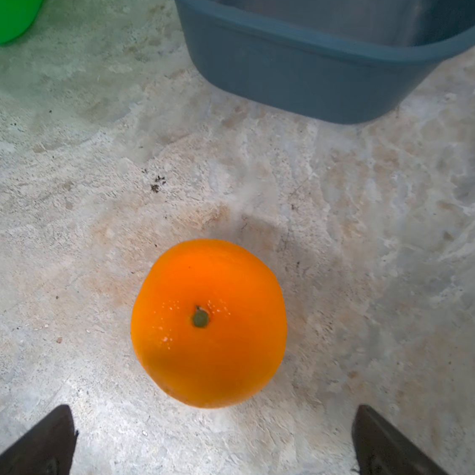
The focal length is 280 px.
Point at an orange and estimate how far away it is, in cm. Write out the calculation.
Position in the image: (209, 313)
Edges: (141, 289), (281, 359)
Size in pixels = √((281 − 141)² + (359 − 289)²) = 157 px
Actual size ≈ 7.1 cm
Depth = focal length × actual size / size in pixels = 280 × 7.1 / 157 = 12.7 cm
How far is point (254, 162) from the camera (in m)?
0.185
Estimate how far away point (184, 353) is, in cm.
12.0
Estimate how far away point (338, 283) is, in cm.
17.0
